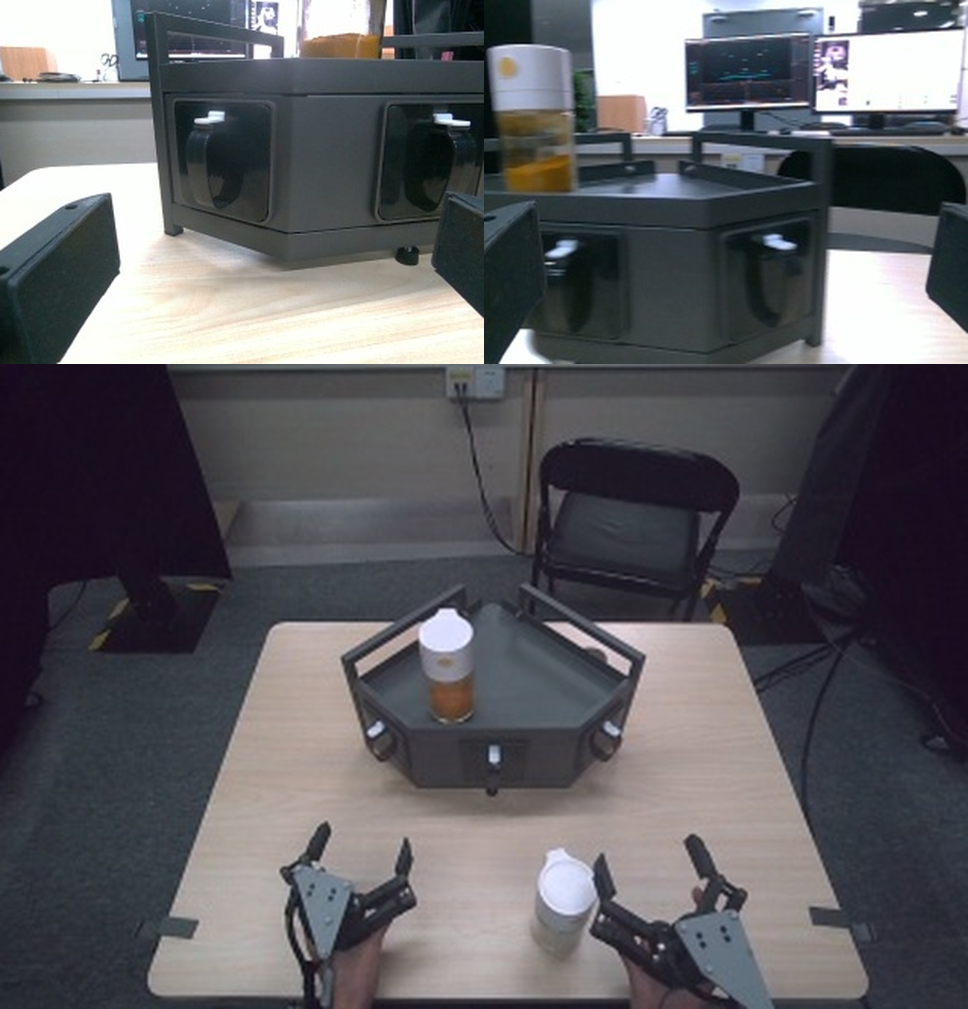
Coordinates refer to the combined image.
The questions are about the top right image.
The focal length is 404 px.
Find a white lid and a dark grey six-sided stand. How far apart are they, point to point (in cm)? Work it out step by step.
White lid: pixel (531, 80), depth ≈ 25.3 cm
Dark grey six-sided stand: pixel (676, 254), depth ≈ 21.7 cm
Gap in the image plane ≈ 14.0 cm
Depth gap = 25.3 - 21.7 = 3.6 cm
Straight-line distance = √(gap in the image plane² + depth gap²) = √(14.0² + 3.6²) = 14.5 cm
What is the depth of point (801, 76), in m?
1.910
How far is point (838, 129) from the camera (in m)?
1.876
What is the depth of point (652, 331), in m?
0.227
